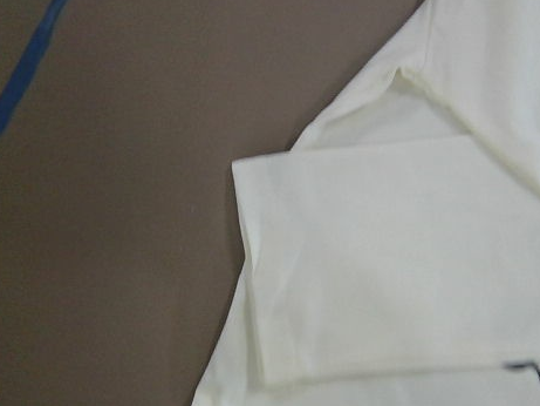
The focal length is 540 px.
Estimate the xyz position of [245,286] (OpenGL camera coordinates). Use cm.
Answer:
(-1.3, -4.4, -28.8)

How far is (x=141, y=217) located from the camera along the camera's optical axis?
29.6 centimetres

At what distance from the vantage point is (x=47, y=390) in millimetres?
273

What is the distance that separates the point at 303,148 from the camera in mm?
307

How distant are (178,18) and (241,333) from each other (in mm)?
183

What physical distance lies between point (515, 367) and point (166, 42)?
0.27 m

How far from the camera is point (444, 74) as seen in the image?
32.5 cm

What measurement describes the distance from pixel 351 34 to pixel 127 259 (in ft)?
0.61

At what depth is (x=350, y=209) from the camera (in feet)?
0.99

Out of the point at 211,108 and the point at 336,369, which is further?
the point at 211,108

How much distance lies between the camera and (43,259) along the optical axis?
0.938ft

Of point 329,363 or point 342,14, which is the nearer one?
point 329,363

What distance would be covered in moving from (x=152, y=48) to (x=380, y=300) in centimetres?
19.0

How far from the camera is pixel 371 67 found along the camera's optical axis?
320 millimetres

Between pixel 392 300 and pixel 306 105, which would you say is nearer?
pixel 392 300

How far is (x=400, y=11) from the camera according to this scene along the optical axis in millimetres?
336

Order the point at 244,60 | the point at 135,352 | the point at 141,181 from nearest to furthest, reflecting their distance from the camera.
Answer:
the point at 135,352
the point at 141,181
the point at 244,60

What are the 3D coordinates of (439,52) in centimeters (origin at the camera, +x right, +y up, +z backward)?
(10.3, 9.1, -32.8)

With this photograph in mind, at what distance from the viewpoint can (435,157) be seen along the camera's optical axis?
31.3 cm

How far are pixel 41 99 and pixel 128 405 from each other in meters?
0.17

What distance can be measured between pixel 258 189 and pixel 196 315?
0.07 meters

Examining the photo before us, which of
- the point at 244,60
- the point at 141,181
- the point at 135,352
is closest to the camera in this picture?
the point at 135,352

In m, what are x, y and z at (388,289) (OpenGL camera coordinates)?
(0.065, -0.047, -0.293)
